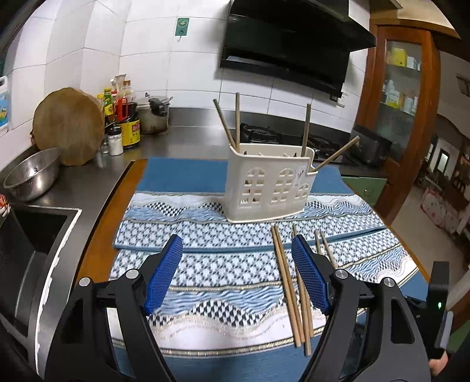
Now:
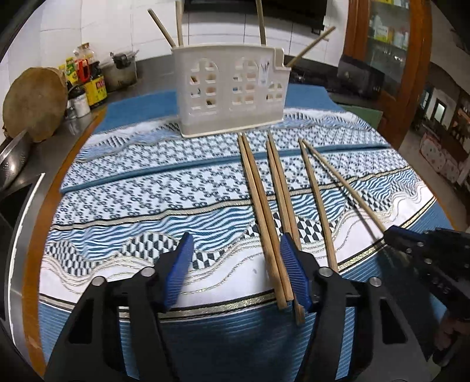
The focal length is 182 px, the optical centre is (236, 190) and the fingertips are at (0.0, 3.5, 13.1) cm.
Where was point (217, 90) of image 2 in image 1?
[262, 191]
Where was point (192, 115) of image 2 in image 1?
[240, 207]
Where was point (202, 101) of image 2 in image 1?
[250, 198]
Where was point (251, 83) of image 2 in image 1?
[288, 186]
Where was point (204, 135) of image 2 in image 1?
[245, 223]
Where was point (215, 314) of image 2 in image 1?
[259, 350]
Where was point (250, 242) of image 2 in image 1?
[281, 309]
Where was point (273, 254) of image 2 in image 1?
[294, 316]
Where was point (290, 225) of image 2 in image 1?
[305, 299]
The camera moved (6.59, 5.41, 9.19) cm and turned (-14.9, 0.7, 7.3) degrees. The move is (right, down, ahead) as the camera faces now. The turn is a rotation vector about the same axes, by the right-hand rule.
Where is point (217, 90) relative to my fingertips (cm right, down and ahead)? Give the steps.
Same point in image 1: (262, 191)
Lens distortion: too large to triangulate
Depth by eye ≈ 23.0 cm
Right of the camera ≈ -2.7 cm
Down from the camera ≈ -14.2 cm
From the fingertips = (right, down, depth) − fingertips = (-2.7, -14.2, 23.0) − (0.0, 3.5, 13.1) = (-2.7, -17.7, 9.9) cm
Between the fingers? no
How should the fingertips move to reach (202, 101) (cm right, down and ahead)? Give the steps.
Same point in image 1: (250, 198)
Lens distortion: too large to triangulate
Depth by eye ≈ 23.6 cm
Right of the camera ≈ -5.0 cm
Down from the camera ≈ -12.8 cm
From the fingertips = (right, down, depth) − fingertips = (-5.0, -12.8, 23.6) − (0.0, 3.5, 13.1) = (-5.0, -16.3, 10.5) cm
Between the fingers? no
